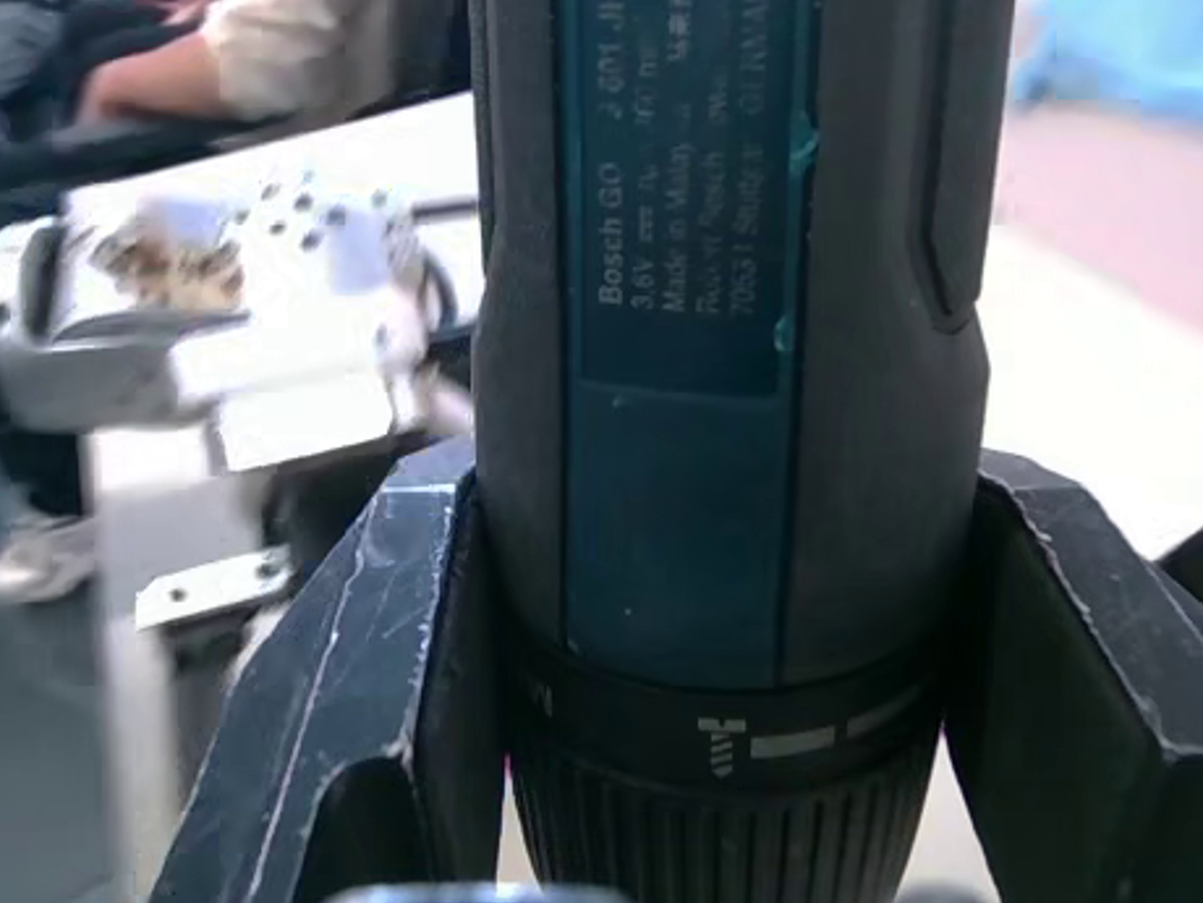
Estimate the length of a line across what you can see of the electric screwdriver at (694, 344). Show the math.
Physical size ≈ 3.4 cm
Opposite edges: (477, 344), (982, 344)
Size in pixels = 982 − 477 = 505 px
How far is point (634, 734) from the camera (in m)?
0.072
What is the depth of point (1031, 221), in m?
0.456
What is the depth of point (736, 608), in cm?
6.7
